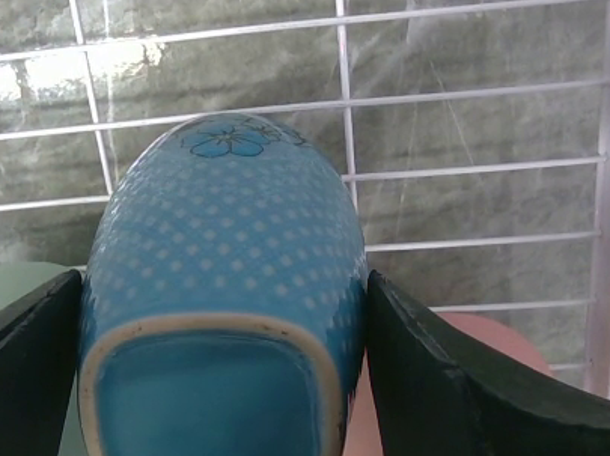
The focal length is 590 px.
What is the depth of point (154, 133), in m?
0.247
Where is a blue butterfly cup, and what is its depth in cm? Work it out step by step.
Position in the image: (226, 279)
Edge pixels: (83, 311), (358, 327)
Size in pixels = sqrt((358 - 83)**2 + (327 - 311)**2) = 275 px
Physical size ~ 5.8 cm
Depth = focal length * physical size / size in pixels = 590 * 5.8 / 275 = 12.4 cm
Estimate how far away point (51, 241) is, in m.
0.267
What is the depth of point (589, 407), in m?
0.070
